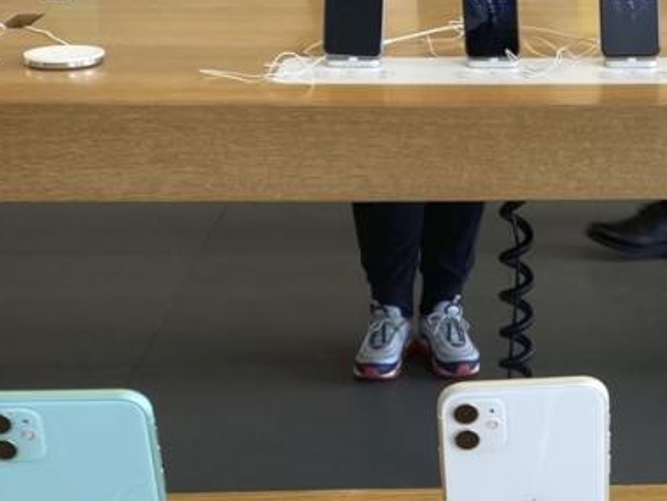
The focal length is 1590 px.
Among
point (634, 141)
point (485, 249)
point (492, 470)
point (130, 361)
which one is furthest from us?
point (485, 249)

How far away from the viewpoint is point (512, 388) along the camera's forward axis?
859 mm

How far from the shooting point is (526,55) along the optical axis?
1935 millimetres

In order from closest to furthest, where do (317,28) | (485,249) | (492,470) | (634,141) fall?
1. (492,470)
2. (634,141)
3. (317,28)
4. (485,249)

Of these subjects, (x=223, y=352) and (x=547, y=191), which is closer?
(x=547, y=191)

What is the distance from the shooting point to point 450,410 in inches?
33.8

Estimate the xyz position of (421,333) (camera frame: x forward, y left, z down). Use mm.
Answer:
(2793, -155, 146)

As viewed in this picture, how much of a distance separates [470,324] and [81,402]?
6.87ft

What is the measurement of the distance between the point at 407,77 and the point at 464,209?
2.81ft

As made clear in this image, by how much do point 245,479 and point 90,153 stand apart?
81cm

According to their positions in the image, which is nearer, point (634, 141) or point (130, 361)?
point (634, 141)

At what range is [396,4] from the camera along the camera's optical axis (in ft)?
7.45

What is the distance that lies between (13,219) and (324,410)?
137cm

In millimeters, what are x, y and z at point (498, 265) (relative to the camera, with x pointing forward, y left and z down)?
(3313, -345, 31)

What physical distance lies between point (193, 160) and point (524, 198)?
36 cm

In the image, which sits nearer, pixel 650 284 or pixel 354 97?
pixel 354 97

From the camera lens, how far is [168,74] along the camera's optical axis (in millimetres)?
1880

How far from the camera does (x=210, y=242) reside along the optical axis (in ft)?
11.6

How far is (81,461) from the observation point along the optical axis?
90 cm

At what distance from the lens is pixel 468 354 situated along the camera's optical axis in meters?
2.70

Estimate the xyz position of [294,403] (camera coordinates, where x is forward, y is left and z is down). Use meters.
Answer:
(2.67, 0.06, 0.25)

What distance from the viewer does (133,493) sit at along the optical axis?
2.96ft

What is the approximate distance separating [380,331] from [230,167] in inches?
39.7
